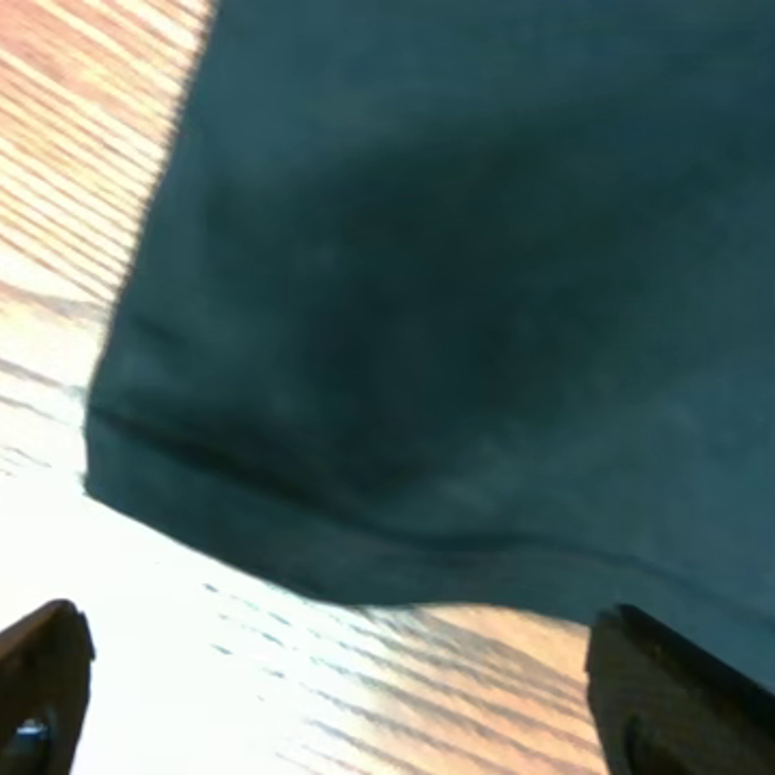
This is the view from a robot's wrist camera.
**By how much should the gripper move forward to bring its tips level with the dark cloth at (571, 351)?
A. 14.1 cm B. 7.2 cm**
B

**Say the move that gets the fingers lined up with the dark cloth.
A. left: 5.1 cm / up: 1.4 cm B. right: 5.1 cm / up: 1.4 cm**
B

